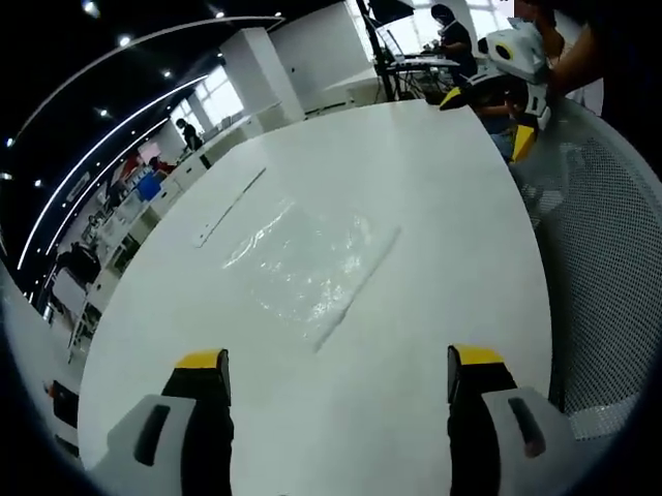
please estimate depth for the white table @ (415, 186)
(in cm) 30.8 cm
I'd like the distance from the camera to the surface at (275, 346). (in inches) 8.5 in
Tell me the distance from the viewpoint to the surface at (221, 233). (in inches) 16.8 in
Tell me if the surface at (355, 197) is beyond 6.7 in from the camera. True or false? true
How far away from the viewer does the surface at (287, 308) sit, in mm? 245 mm
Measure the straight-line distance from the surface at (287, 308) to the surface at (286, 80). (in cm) 426.9 cm
